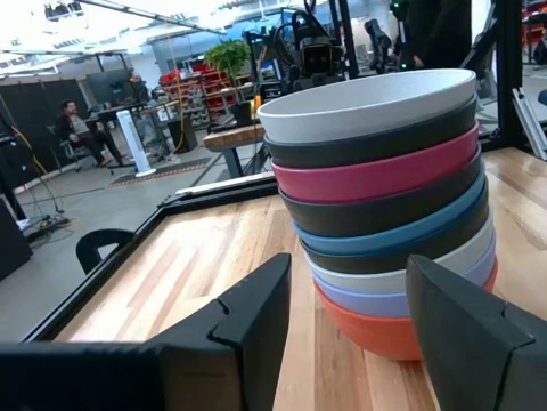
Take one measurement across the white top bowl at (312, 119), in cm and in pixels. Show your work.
Actual size: about 12.8 cm
Edge pixels: (262, 124), (474, 86)
Apparent size = sqrt((474 - 262)^2 + (124 - 86)^2) = 215 px
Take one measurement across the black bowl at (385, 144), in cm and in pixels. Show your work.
Actual size: about 12.5 cm
Edge pixels: (272, 156), (474, 119)
Apparent size = sqrt((474 - 272)^2 + (156 - 119)^2) = 205 px
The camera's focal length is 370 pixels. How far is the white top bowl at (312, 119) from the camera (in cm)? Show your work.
Depth = focal length * actual size / apparent size = 370 * 12.8 / 215 = 22.0 cm
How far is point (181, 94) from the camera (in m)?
5.265
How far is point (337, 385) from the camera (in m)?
0.297
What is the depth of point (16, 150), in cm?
398.2
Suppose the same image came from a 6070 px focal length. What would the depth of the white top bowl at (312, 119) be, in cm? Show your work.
Depth = focal length * actual size / apparent size = 6070 * 12.8 / 215 = 361.4 cm
